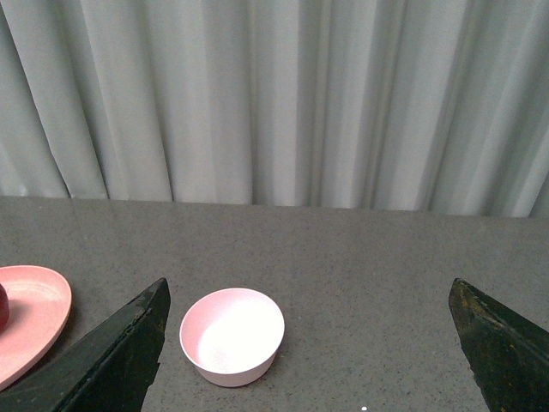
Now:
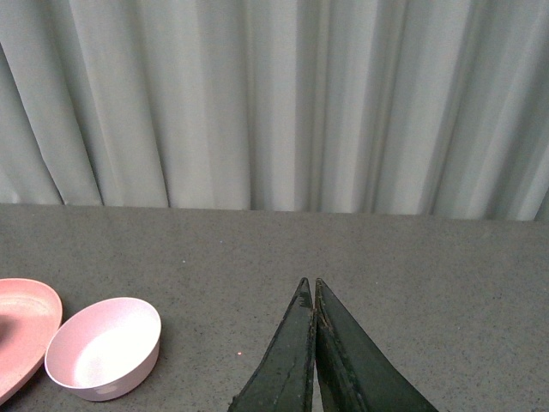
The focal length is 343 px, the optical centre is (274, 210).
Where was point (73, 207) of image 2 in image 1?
[79, 200]
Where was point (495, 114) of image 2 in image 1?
[490, 113]
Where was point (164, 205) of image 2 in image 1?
[168, 199]
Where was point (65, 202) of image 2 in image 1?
[72, 196]
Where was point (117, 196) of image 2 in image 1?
[122, 190]
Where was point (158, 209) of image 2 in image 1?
[162, 203]
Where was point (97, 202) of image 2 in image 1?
[103, 196]
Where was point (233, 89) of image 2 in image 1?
[237, 86]
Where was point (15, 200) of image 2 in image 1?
[23, 193]
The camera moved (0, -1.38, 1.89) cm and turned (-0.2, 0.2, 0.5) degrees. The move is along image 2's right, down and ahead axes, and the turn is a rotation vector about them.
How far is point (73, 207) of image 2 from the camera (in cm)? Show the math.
In image 1: (79, 200)
Lens distortion: small
Without the rotation = (79, 200) rotated by (0.2, -0.2, -0.5) degrees = (77, 200)
Parallax in y = 200 - 207 = -7 px, too small to triangulate
Depth by eye ≈ 71.7 cm
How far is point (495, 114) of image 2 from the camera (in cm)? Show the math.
In image 1: (490, 113)
Lens distortion: small
Without the rotation = (490, 113) rotated by (0.2, -0.2, -0.5) degrees = (488, 110)
Parallax in x = 488 - 495 = -7 px, too small to triangulate
Depth by eye ≈ 59.1 cm
